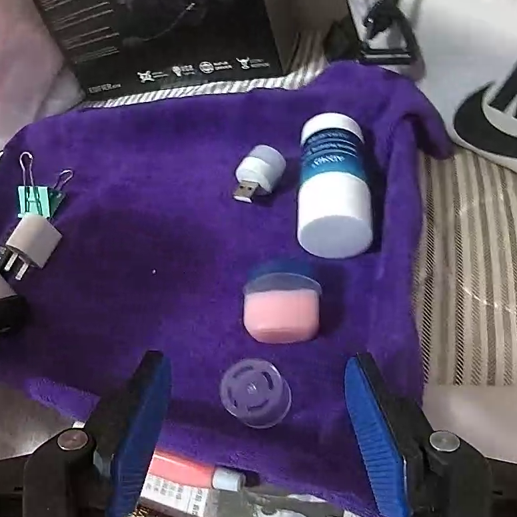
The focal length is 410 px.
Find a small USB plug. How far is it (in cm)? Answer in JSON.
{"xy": [261, 168], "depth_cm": 22.5}
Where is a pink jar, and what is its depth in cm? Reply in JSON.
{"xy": [280, 305], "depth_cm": 17.7}
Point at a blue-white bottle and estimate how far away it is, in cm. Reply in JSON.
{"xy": [333, 194], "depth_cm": 18.3}
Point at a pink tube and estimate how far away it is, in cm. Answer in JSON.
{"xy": [192, 472], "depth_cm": 15.2}
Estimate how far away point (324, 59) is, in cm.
32.4
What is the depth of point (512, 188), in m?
0.206
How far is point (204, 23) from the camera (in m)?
0.287
